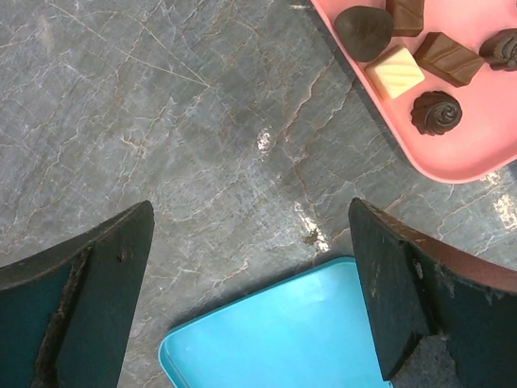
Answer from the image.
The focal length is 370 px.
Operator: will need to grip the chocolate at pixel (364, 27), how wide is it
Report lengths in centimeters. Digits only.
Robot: 3.0
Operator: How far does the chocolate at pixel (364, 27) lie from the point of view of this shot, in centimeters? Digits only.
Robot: 21.5
